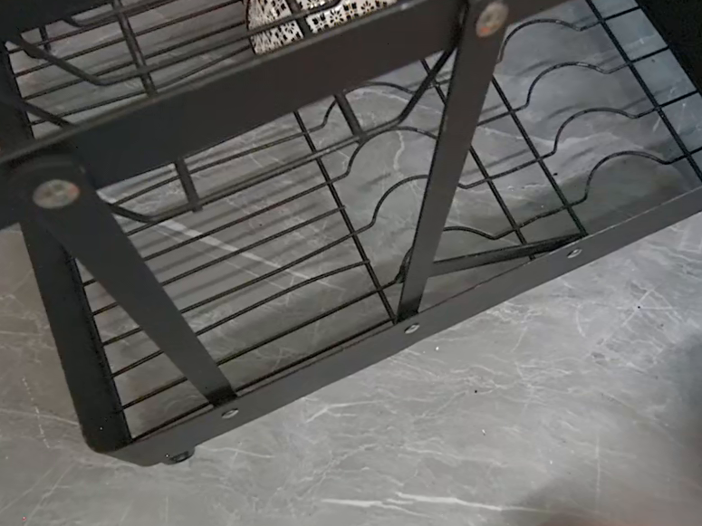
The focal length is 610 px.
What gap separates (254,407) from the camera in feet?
0.970

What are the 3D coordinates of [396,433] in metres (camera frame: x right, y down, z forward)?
(0.027, 0.091, 0.337)

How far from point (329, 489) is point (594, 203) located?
0.233 m

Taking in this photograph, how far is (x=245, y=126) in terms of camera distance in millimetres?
132

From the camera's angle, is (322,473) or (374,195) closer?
(322,473)

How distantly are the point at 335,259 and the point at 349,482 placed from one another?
0.406 feet

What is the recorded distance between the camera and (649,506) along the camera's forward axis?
1.047ft

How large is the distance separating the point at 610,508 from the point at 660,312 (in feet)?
0.388

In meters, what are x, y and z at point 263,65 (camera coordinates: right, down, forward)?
(-0.016, -0.035, 0.122)

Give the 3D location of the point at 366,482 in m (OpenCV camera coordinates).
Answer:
(0.009, 0.113, 0.328)

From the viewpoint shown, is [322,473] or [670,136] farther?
[670,136]

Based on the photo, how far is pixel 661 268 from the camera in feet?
1.224

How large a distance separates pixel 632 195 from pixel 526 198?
0.232 ft

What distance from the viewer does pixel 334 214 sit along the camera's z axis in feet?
1.262

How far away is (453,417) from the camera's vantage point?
1.115 feet

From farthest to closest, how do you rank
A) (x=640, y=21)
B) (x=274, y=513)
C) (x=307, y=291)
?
(x=640, y=21) > (x=307, y=291) > (x=274, y=513)

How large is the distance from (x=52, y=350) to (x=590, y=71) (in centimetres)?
37.9

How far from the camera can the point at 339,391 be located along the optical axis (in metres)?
0.346

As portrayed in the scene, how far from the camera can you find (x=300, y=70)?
12.7 cm

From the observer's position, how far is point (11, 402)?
34.7 cm

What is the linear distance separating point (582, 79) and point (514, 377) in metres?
0.204

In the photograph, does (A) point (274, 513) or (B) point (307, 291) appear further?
(B) point (307, 291)

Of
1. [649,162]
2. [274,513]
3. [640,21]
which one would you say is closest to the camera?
[274,513]
